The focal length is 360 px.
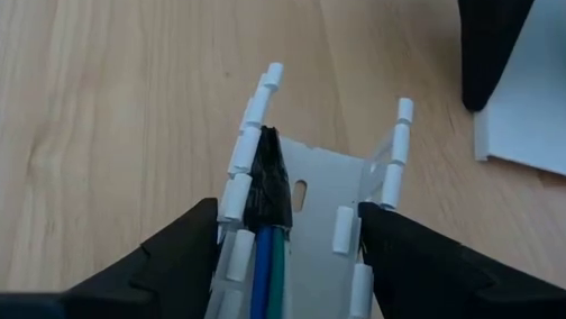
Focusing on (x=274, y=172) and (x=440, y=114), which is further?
(x=440, y=114)

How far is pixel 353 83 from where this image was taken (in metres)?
0.174

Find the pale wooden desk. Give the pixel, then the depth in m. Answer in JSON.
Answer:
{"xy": [66, 93], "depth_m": 0.147}

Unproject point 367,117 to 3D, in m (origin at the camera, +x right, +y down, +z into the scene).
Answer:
(0.038, -0.019, 0.168)

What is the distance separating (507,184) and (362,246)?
0.328 ft

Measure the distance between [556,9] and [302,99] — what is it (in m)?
0.167

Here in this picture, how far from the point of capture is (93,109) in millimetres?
147

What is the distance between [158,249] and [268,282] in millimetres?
53

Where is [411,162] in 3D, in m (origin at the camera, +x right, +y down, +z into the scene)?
(0.056, 0.001, 0.163)

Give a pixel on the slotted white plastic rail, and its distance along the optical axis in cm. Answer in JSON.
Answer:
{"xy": [319, 200], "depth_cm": 14.9}

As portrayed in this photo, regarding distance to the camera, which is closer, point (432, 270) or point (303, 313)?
point (432, 270)

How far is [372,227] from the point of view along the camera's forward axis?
3.80 inches

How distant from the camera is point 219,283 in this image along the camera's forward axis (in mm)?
99

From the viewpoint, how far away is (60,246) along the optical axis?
0.125 metres

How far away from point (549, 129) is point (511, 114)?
1.9 cm

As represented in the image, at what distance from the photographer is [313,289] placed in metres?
0.135

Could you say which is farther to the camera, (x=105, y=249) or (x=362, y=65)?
(x=362, y=65)

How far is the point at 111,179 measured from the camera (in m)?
0.138

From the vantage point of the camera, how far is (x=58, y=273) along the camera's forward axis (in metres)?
0.122
